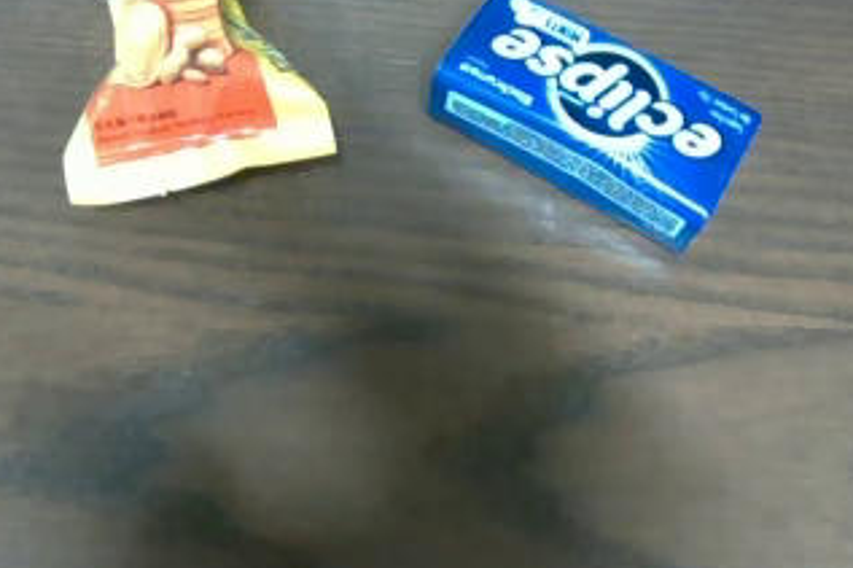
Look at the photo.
Could you tell me whether the blue Eclipse gum box at <569, 100> would fit into a gap 2 centimetres wide? True or false?
Answer: False.
How much does the blue Eclipse gum box at <569, 100> measure along its longest side? Answer in cm.
Answer: Approx. 7.5 centimetres.
How far is the yellow-orange snack packet at <203, 111> from where the picture was taken? Answer in cm.
Answer: Approx. 21.0 centimetres.
